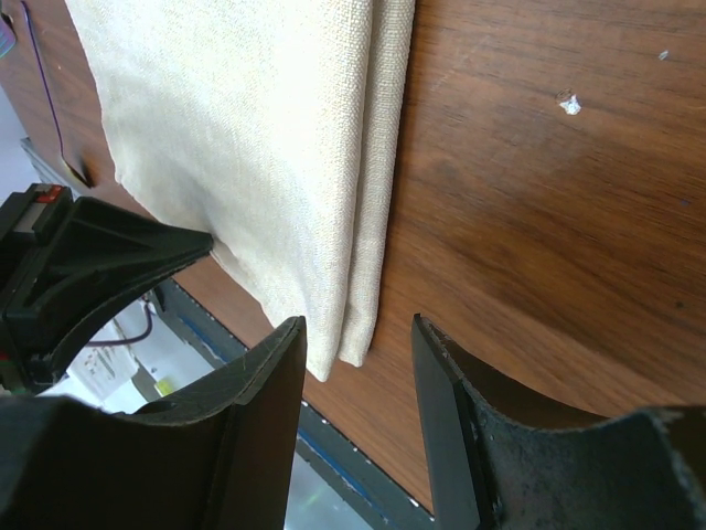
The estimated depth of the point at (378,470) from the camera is 32.2cm.
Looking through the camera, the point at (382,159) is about 15.2cm away.
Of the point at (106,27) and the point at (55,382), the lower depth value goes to the point at (55,382).
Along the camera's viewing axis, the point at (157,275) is 26.1cm out.
